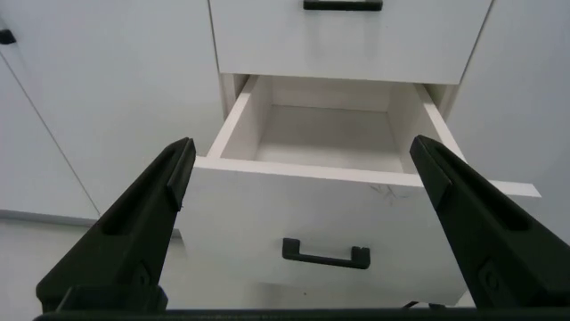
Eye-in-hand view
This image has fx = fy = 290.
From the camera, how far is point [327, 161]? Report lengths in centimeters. around 57.0 centimeters
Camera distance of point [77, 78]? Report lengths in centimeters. around 51.2 centimeters
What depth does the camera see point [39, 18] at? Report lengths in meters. around 0.459 meters
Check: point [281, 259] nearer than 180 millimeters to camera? no
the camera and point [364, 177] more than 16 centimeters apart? yes
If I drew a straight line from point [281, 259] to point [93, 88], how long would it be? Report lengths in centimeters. around 44.5 centimeters
